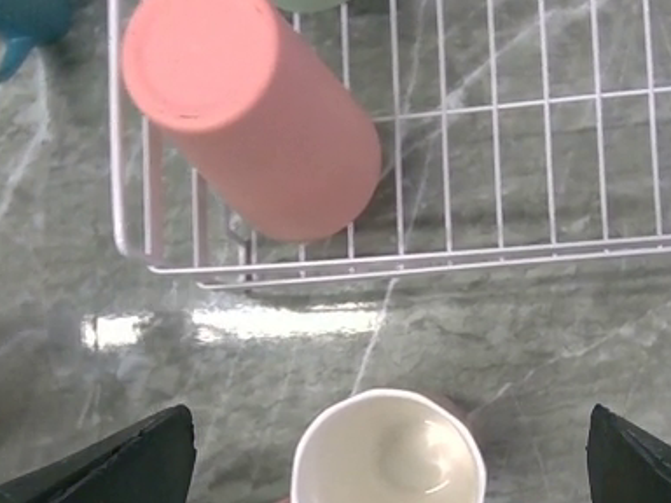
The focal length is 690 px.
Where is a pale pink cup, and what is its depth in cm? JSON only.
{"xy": [219, 74], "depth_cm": 23.9}
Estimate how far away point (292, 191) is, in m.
0.302
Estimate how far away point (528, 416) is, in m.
0.393
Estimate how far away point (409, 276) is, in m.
0.406
